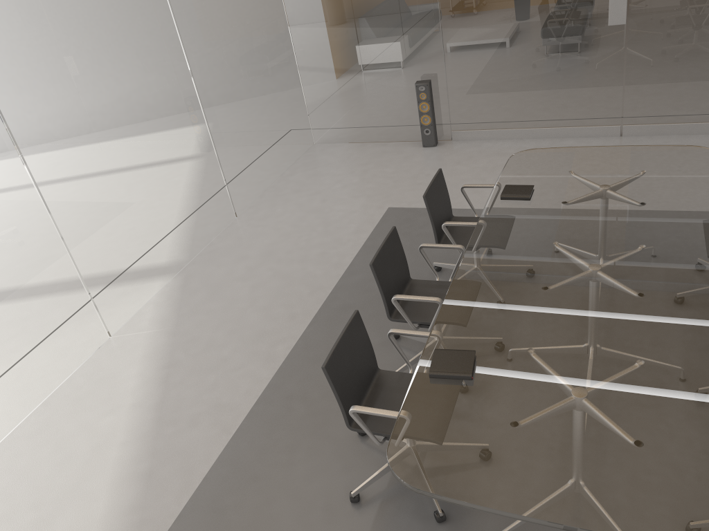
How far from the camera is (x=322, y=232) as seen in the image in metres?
5.48

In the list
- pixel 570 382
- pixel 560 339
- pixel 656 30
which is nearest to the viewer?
pixel 570 382

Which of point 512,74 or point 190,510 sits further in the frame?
point 512,74

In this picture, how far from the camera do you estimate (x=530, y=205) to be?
12.3 ft

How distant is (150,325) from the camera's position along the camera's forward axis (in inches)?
185

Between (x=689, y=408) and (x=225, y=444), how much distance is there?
7.83ft

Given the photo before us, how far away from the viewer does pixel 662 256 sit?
307 cm

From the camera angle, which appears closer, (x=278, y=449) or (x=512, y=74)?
(x=278, y=449)

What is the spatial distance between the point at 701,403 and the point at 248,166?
15.9 feet

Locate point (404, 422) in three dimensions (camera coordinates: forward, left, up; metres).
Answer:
(2.44, -0.20, -0.62)

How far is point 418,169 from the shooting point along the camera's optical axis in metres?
6.29

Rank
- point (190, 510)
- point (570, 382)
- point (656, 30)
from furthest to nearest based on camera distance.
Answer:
1. point (656, 30)
2. point (190, 510)
3. point (570, 382)

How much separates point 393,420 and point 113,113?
3.19m

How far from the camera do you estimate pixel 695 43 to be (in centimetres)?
542

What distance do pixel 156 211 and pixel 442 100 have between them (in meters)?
3.27

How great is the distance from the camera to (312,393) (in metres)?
3.73

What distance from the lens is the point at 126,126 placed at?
15.3 ft

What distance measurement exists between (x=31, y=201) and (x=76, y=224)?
1.26ft

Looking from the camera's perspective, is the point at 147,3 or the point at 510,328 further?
the point at 147,3

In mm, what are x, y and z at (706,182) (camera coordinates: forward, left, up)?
(3595, -2061, 484)

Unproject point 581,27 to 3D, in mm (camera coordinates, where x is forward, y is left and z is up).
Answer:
(5682, -2105, 2207)

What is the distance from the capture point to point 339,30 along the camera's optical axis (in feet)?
21.5

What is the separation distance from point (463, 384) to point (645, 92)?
14.8 feet
